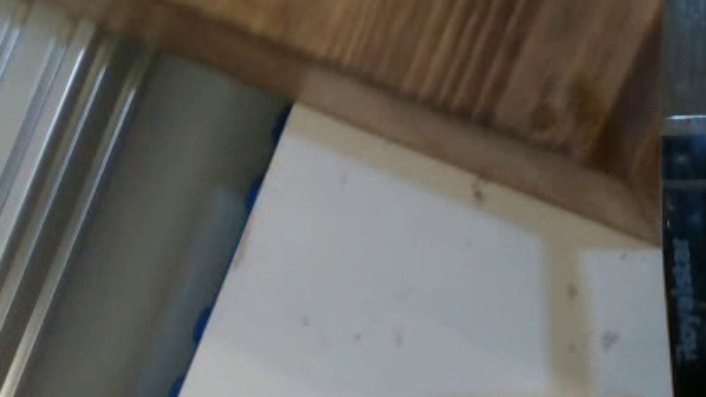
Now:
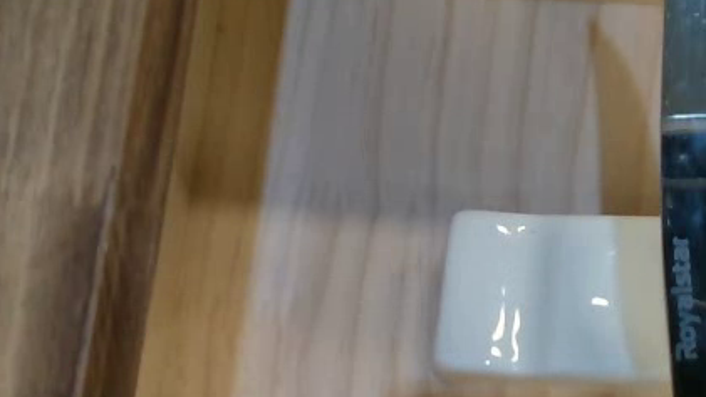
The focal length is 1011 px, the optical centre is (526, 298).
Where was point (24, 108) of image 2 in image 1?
out of view
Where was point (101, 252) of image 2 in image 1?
out of view
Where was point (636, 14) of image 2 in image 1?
out of view
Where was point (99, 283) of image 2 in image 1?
out of view
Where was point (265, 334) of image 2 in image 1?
out of view
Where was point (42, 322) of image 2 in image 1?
out of view
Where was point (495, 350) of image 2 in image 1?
out of view
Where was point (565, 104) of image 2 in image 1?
out of view
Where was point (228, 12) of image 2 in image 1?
out of view
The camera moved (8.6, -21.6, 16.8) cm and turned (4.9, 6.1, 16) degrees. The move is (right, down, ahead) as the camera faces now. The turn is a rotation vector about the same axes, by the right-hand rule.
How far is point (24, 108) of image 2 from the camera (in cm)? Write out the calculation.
Match in image 1: out of view, so can't triangulate
Estimated depth ≈ 17.3 cm
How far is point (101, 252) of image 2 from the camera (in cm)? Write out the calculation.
Match in image 1: out of view, so can't triangulate
Estimated depth ≈ 16.8 cm
